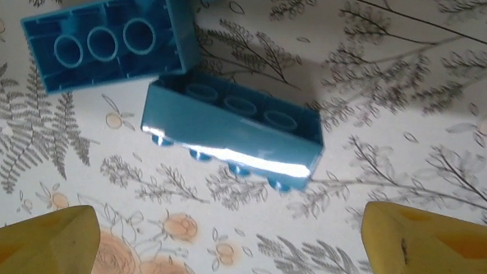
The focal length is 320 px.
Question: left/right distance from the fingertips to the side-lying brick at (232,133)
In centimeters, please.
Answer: 0.1cm to the right, more or less.

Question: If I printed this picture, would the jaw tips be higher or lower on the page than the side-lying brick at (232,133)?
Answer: In the picture, the jaw tips appear lower than the side-lying brick at (232,133).

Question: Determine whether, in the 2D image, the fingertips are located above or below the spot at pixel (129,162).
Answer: In the 2D image, the fingertips are below the spot at pixel (129,162).

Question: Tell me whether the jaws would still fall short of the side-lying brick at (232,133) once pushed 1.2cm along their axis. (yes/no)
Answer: Yes.

